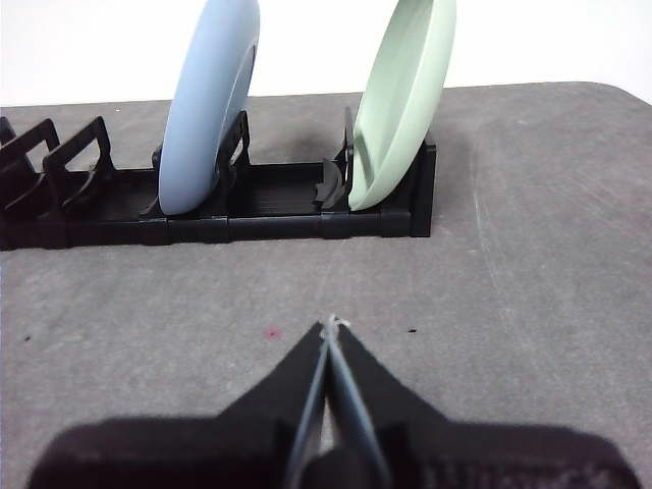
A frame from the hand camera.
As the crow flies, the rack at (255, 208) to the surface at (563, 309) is 26.4cm.
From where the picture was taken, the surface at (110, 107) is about 70.1cm away.
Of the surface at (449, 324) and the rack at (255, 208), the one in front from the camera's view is the surface at (449, 324).
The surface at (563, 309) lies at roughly 30.0cm from the camera.
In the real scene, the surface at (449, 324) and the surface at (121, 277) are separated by 24.2cm, point to point.
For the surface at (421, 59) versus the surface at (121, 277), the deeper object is the surface at (121, 277).
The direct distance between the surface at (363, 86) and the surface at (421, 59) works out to 45.1cm.
